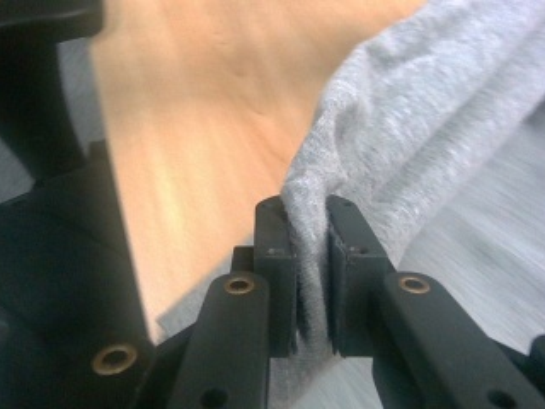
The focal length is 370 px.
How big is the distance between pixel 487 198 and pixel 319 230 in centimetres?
13.3

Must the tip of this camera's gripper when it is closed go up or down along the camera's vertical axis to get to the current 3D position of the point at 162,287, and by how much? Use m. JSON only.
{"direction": "down", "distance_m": 0.036}

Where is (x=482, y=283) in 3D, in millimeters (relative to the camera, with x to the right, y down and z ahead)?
(102, 38, 179)

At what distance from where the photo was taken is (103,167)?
0.28 metres

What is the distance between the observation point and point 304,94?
0.798ft

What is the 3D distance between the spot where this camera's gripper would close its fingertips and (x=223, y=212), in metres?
0.10

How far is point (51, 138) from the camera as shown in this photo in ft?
1.20

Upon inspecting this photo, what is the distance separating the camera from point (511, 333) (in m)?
0.17

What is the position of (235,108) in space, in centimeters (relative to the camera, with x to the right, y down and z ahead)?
(-2.4, -6.3, 24.2)

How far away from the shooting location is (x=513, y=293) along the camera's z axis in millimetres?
175

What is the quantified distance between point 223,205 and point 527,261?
0.16 meters

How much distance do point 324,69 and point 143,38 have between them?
143 mm

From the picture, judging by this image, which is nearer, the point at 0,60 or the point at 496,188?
the point at 496,188

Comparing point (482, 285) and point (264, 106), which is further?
point (264, 106)

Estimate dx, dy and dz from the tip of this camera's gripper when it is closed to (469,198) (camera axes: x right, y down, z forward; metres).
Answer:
(0.095, -0.010, 0.082)

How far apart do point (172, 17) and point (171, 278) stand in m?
0.22

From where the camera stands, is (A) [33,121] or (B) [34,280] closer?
(B) [34,280]

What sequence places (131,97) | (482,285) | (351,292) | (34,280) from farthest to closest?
(131,97)
(34,280)
(482,285)
(351,292)

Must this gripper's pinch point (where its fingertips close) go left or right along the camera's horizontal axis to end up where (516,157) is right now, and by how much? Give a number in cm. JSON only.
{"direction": "right", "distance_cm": 12.4}

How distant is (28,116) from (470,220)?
1.204ft

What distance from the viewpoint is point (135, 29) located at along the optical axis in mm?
291

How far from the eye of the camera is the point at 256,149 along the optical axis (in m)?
0.23

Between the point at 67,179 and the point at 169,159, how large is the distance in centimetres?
10.3

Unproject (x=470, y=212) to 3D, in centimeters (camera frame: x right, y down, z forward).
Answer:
(10.2, 0.4, 19.1)

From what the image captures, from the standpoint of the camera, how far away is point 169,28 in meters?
0.29

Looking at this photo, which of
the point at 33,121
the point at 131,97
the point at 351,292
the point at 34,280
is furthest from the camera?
the point at 33,121

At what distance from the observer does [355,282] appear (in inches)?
3.27
